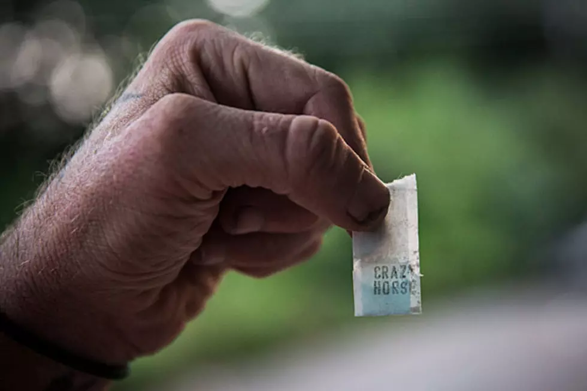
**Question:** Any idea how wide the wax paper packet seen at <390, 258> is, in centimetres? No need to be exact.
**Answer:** Around 2 cm across.

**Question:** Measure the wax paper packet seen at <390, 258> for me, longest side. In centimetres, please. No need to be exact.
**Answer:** around 4 cm

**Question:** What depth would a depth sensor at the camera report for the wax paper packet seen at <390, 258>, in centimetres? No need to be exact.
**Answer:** Approximately 25 cm.

